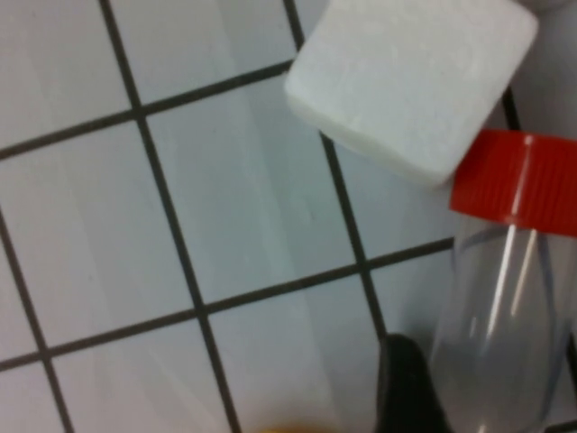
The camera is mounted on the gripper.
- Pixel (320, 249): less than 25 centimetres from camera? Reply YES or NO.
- YES
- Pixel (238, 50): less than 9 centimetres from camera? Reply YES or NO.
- NO
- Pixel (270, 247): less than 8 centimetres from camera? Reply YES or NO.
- NO
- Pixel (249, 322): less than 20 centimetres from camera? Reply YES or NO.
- YES
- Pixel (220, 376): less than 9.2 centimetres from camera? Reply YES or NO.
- NO
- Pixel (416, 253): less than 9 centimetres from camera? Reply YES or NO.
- NO
